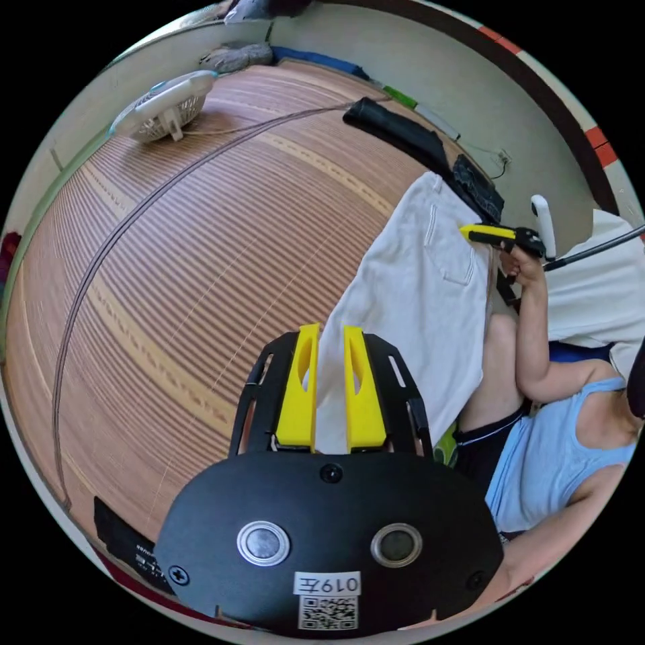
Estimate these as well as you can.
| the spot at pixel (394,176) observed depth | 14 inches |
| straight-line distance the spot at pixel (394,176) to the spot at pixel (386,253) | 10 inches |
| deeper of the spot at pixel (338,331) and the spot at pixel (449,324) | the spot at pixel (449,324) |
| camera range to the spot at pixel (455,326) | 13 inches |
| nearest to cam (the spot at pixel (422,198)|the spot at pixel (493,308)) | the spot at pixel (422,198) |
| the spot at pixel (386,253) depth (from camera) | 11 inches |
